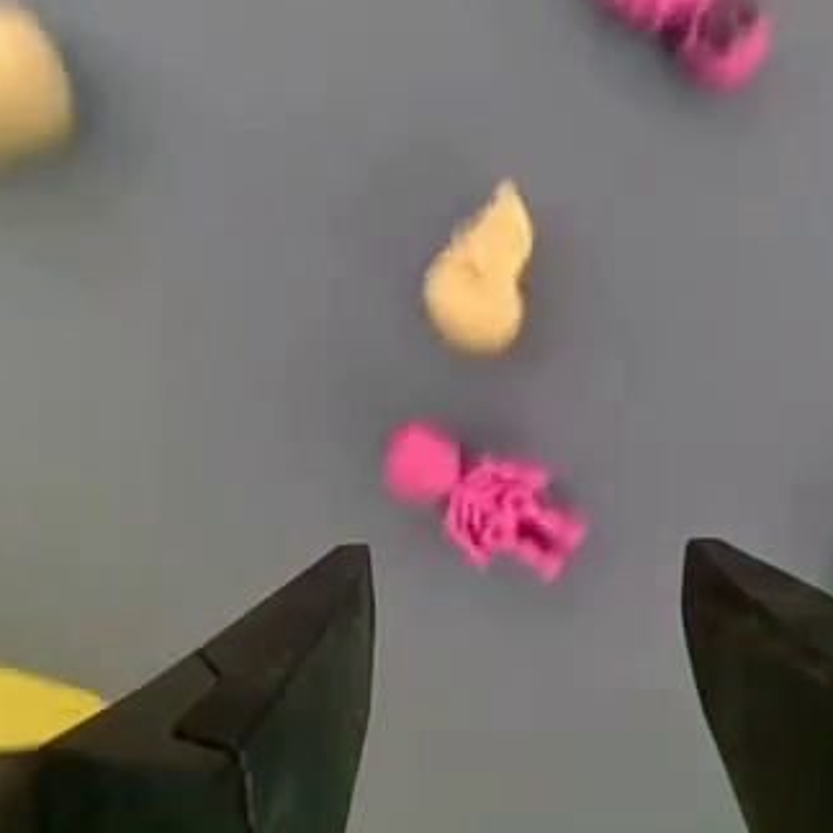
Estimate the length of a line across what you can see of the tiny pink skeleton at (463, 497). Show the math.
Real size ≈ 3.4 cm
Opposite edges: (384, 468), (579, 542)
Size in the image = √((579 − 384)² + (542 − 468)²) = 209 px
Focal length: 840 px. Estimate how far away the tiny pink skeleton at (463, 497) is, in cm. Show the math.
Depth = focal length × real size / size in the image = 840 × 3.4 / 209 = 13.7 cm
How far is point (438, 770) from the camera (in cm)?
15.7
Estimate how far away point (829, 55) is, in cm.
13.0
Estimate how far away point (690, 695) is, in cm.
15.5
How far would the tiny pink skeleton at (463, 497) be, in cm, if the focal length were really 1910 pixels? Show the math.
Depth = focal length × real size / size in the image = 1910 × 3.4 / 209 = 31.1 cm
